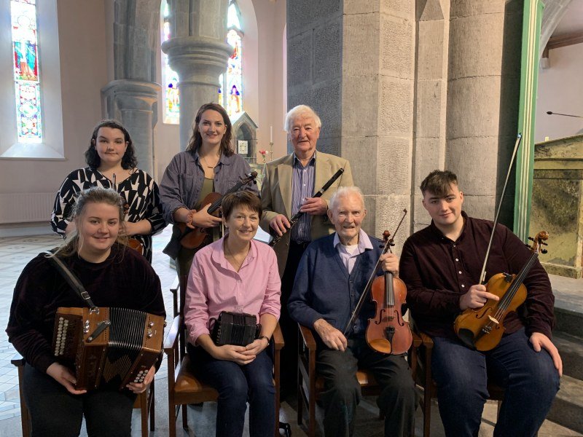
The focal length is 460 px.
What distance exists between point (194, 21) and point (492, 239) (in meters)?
4.90

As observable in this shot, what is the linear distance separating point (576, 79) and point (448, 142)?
382 inches

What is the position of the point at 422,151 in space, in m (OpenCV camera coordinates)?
(0.87, -0.44, 3.06)

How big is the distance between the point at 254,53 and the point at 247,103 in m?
1.55

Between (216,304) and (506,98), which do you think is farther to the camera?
(506,98)

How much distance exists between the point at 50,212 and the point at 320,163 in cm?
863

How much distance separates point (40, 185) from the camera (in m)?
9.52

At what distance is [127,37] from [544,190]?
777cm

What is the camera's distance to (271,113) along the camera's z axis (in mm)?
14672

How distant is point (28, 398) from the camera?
5.91 feet

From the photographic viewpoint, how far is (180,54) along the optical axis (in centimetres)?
586

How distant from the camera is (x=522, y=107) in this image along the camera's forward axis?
114 inches

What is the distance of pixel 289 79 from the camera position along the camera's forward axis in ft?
10.8

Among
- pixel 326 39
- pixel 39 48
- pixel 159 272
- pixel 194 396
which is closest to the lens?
pixel 194 396

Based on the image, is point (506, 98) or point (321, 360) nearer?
point (321, 360)

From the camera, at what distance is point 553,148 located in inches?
149

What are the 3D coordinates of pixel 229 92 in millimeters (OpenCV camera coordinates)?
(-1914, -3906, 14367)

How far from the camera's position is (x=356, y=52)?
283 cm

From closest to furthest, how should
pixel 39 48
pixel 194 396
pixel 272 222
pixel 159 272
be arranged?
pixel 194 396 < pixel 272 222 < pixel 159 272 < pixel 39 48

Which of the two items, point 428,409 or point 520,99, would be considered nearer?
point 428,409

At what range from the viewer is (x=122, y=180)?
257 centimetres

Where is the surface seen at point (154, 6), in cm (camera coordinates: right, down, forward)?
(-251, -389, 849)

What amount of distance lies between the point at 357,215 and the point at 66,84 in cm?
930
